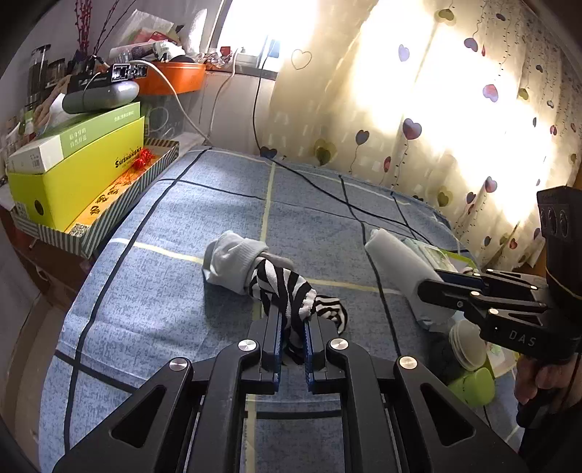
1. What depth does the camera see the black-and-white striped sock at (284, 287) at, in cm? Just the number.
11.0
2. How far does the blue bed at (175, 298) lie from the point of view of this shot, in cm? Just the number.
19.7
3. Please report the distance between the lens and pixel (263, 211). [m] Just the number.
0.341
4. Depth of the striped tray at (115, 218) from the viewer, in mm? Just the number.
239
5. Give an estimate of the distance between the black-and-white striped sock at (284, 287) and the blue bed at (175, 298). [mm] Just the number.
145
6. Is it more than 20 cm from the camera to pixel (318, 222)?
yes
